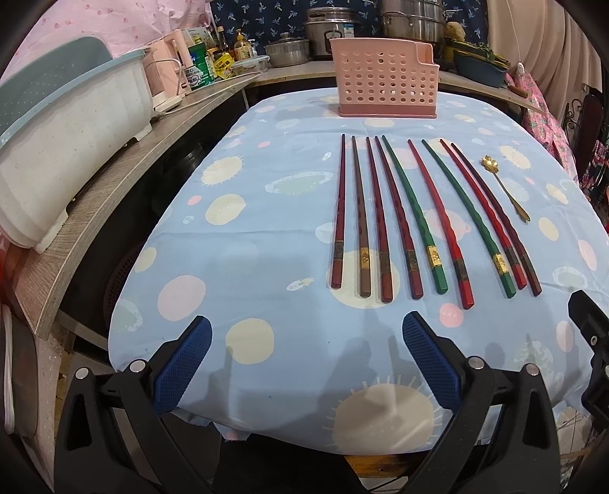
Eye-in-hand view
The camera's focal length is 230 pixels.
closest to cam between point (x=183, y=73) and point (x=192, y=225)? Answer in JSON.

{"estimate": "point (x=192, y=225)"}

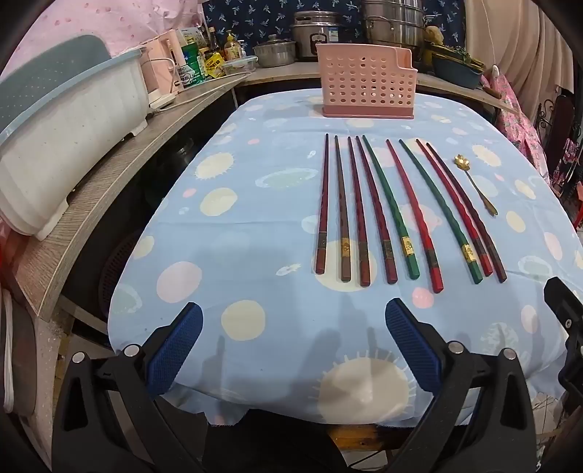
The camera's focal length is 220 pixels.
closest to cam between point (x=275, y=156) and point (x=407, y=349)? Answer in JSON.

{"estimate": "point (x=407, y=349)"}

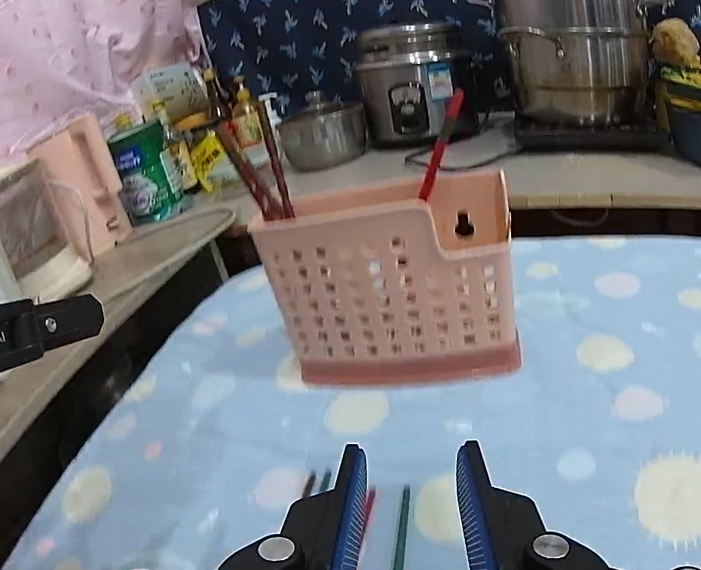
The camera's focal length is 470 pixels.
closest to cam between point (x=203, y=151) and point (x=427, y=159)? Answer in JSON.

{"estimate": "point (x=427, y=159)"}

